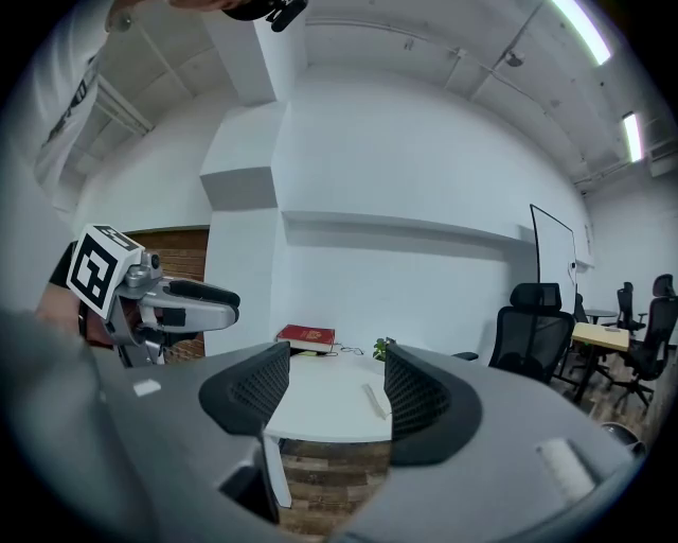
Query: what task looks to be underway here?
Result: handling items on a table with two grippers
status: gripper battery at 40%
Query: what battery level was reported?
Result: 40%
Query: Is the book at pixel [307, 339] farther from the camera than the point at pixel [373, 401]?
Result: Yes
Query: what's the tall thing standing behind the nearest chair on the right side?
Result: It's a whiteboard with a dark frame.
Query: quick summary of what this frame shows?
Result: A fisheye view past a gripper's two dark ribbed fingers toward a white table in a white-walled office, with a second gripper on the left and black office chairs on the right.
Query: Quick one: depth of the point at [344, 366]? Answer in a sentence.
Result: Judging by eye, the point at [344, 366] is 64.2 cm from the camera.
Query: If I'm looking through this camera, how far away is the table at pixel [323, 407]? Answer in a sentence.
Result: The table at pixel [323, 407] has a depth from the camera of 38.0 cm.
